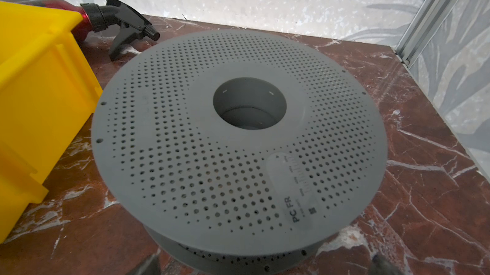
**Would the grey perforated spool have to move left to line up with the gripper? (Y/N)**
N

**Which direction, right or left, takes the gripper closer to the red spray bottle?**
left

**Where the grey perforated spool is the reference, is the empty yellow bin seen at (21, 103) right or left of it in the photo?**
left

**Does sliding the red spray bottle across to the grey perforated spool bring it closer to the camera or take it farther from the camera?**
closer

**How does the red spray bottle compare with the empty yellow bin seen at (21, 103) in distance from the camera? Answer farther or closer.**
farther

